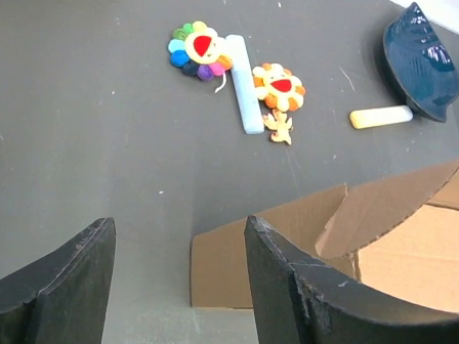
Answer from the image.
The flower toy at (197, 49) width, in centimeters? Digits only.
7.1

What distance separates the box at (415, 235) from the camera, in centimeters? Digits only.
22.0

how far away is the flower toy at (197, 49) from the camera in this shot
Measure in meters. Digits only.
0.425

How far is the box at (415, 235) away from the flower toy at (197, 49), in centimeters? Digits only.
28.7

